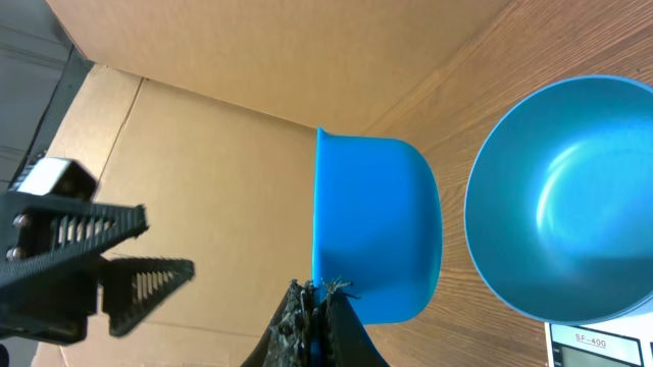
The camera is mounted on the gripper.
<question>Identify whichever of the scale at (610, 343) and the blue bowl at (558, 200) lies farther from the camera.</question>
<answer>Probably the blue bowl.</answer>
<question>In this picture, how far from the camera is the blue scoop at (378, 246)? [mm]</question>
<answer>It's about 94 mm away.</answer>
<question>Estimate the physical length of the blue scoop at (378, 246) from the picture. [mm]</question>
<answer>Somewhere around 58 mm.</answer>
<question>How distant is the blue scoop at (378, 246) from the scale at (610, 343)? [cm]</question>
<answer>I'd say 26.9 cm.</answer>
